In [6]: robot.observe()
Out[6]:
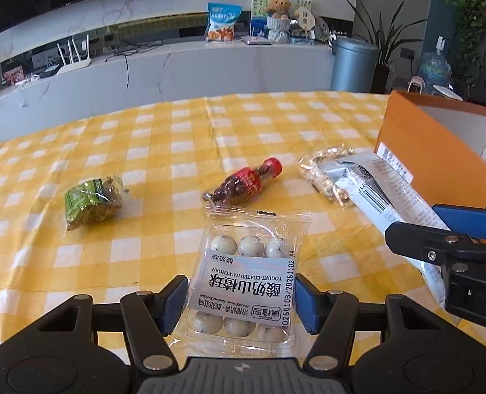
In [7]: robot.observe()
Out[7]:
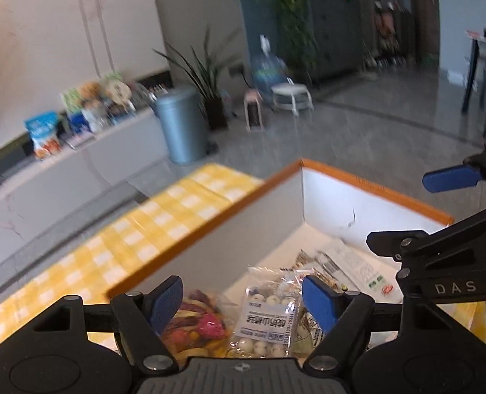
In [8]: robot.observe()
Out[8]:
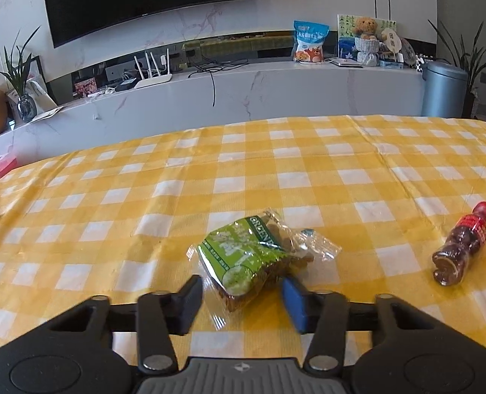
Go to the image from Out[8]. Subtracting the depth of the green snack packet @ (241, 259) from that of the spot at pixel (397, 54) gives 1.14 meters.
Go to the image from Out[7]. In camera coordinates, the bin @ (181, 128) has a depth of 1.44 meters.
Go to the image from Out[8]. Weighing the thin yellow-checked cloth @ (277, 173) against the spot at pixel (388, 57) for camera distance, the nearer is the thin yellow-checked cloth @ (277, 173).
